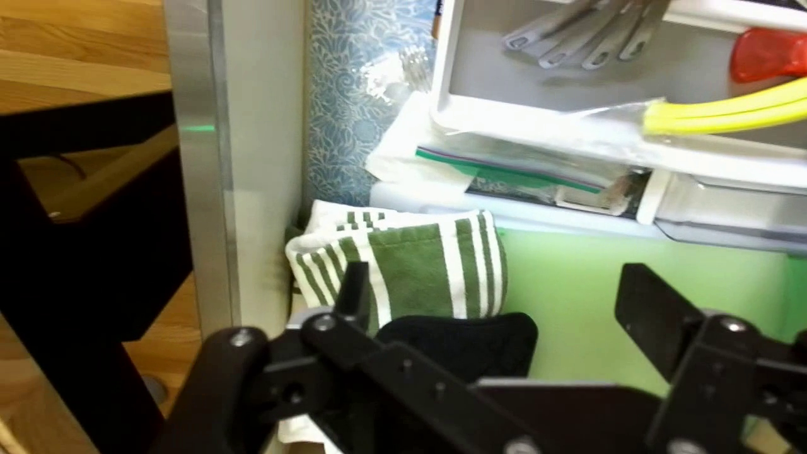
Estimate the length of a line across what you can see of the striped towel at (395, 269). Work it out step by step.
Real size ≈ 16.9 cm
Endpoints: (290, 263), (505, 277)
Size in the image = √((505 - 290)² + (277 - 263)²) = 215 px
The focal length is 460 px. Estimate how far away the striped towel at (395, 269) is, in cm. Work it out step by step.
Distance = focal length · real size / size in the image = 460 · 16.9 / 215 = 36.2 cm
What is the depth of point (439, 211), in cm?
43.1
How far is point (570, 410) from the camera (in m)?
0.089
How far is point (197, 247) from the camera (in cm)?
24.7
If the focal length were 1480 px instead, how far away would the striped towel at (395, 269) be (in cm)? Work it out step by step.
Distance = focal length · real size / size in the image = 1480 · 16.9 / 215 = 116.3 cm
